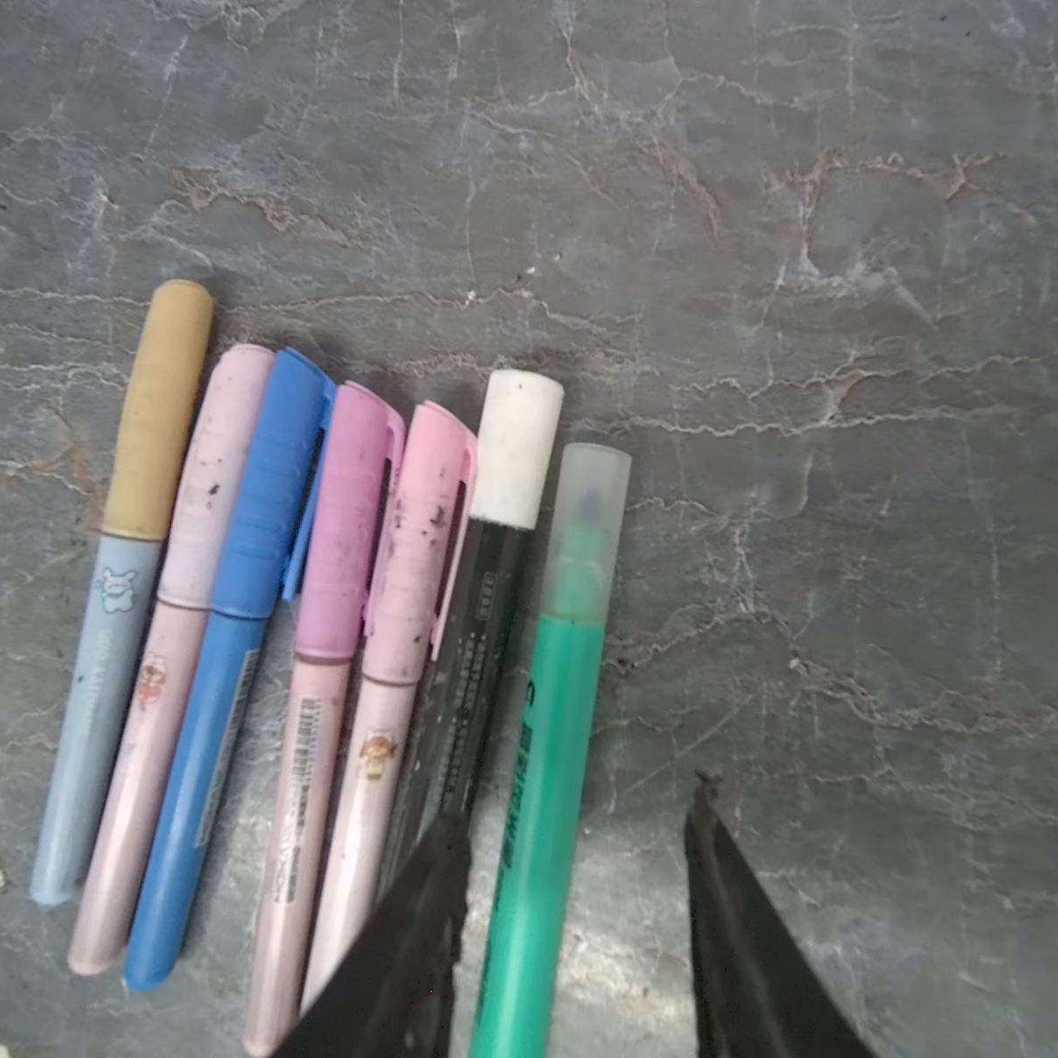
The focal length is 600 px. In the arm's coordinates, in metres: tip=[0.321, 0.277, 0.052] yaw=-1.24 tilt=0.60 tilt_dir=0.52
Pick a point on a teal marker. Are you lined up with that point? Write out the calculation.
Teal marker: at (557, 733)
Spot straight below the gripper: (582, 787)
Error right in the image ≈ -0.005 m
Error up in the image ≈ 0.010 m
Image right, in the arm's axes = (cos(yaw), sin(yaw)) = (cos(-1.24), sin(-1.24)) = (0.325, -0.946)
Image up, in the arm's axes = (-sin(yaw), cos(yaw)) = (0.946, 0.325)
Move = error right * image right + error up * image up = -0.005 * (0.325, -0.946) + 0.010 * (0.946, 0.325) = (0.008, 0.008) m
Target = tip + move = (0.321, 0.277) + (0.008, 0.008) = (0.329, 0.285) m
Length of the move = sqrt(0.008^2 + 0.008^2) = 0.011 m
Lined up (within 0.02 m)? 0.011 < 0.02, so yes
